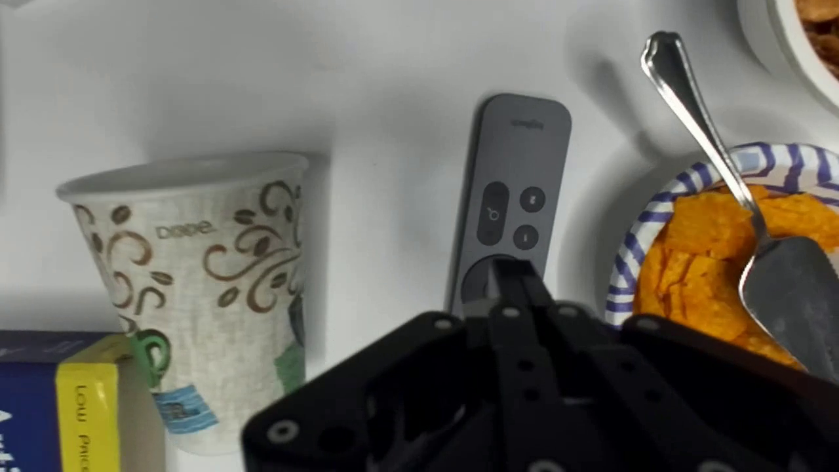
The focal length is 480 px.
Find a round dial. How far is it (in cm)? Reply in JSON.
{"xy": [472, 281], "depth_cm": 24.8}
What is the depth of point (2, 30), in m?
0.214
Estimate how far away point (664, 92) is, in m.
0.203
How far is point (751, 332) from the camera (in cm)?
24.9
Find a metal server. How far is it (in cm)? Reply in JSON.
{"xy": [704, 124], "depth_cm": 21.1}
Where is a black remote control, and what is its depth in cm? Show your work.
Pixel: (524, 151)
Opposite edges: (460, 200), (555, 216)
Span in the image = √((555 − 460)² + (216 − 200)²) = 96 px
True span ≈ 4.9 cm
Distance = focal length × true span / span in the image = 480 × 4.9 / 96 = 24.5 cm
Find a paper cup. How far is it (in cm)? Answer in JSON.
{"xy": [217, 281], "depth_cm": 17.0}
